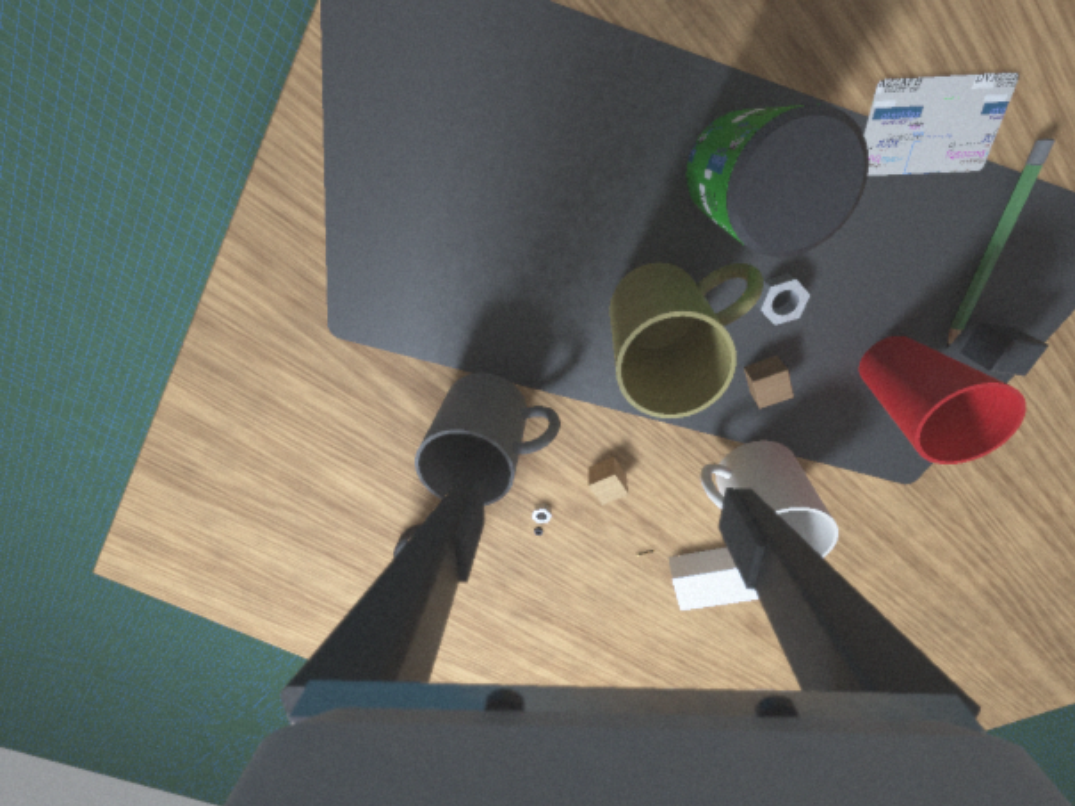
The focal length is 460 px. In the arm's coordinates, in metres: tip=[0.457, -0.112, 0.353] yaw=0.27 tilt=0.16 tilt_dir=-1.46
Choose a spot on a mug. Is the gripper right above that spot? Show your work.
Mug: at (675, 347)
Spot straight below the gripper: (594, 254)
Offset right in the picture ≈ 0.072 m
Offset up in the picture ≈ -0.071 m
Picture right, in the arm's axes = (cos(yaw), sin(yaw)) = (cos(0.27), sin(0.27)) = (0.964, 0.267)
Picture up, in the arm's axes = (-sin(yaw), cos(yaw)) = (-0.267, 0.964)
Move = offset right × picture right + offset up × picture up = 0.072 × (0.964, 0.267) + (-0.071) × (-0.267, 0.964) = (0.088, -0.049) m
New position = tip + move = (0.457, -0.112) + (0.088, -0.049) = (0.545, -0.161) m
Distance to move = √(0.088² + (-0.049)²) = 0.101 m
Lined up (within 0.02 m)? 0.101 ≥ 0.02, so no
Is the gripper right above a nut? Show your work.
Nut: at (787, 308)
Spot straight below the gripper: (594, 254)
Offset right in the picture ≈ 0.157 m
Offset up in the picture ≈ -0.035 m
Picture right, in the arm's axes = (cos(yaw), sin(yaw)) = (cos(0.27), sin(0.27)) = (0.964, 0.267)
Picture up, in the arm's axes = (-sin(yaw), cos(yaw)) = (-0.267, 0.964)
Move = offset right × picture right + offset up × picture up = 0.157 × (0.964, 0.267) + (-0.035) × (-0.267, 0.964) = (0.161, 0.008) m
New position = tip + move = (0.457, -0.112) + (0.161, 0.008) = (0.618, -0.104) m
Distance to move = √(0.161² + 0.008²) = 0.161 m
Lined up (within 0.02 m)? 0.161 ≥ 0.02, so no
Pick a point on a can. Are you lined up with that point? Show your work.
Can: at (780, 175)
Spot straight below the gripper: (594, 254)
Offset right in the picture ≈ 0.084 m
Offset up in the picture ≈ 0.066 m
Picture right, in the arm's axes = (cos(yaw), sin(yaw)) = (cos(0.27), sin(0.27)) = (0.964, 0.267)
Picture up, in the arm's axes = (-sin(yaw), cos(yaw)) = (-0.267, 0.964)
Move = offset right × picture right + offset up × picture up = 0.084 × (0.964, 0.267) + 0.066 × (-0.267, 0.964) = (0.063, 0.086) m
New position = tip + move = (0.457, -0.112) + (0.063, 0.086) = (0.520, -0.026) m
Distance to move = √(0.063² + 0.086²) = 0.107 m
Lined up (within 0.02 m)? 0.107 ≥ 0.02, so no
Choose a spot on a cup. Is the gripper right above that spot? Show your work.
Cup: at (929, 383)
Spot straight below the gripper: (594, 254)
Offset right in the picture ≈ 0.237 m
Offset up in the picture ≈ -0.061 m
Picture right, in the arm's axes = (cos(yaw), sin(yaw)) = (cos(0.27), sin(0.27)) = (0.964, 0.267)
Picture up, in the arm's axes = (-sin(yaw), cos(yaw)) = (-0.267, 0.964)
Move = offset right × picture right + offset up × picture up = 0.237 × (0.964, 0.267) + (-0.061) × (-0.267, 0.964) = (0.245, 0.004) m
New position = tip + move = (0.457, -0.112) + (0.245, 0.004) = (0.702, -0.108) m
Distance to move = √(0.245² + 0.004²) = 0.245 m
Lined up (within 0.02 m)? 0.245 ≥ 0.02, so no
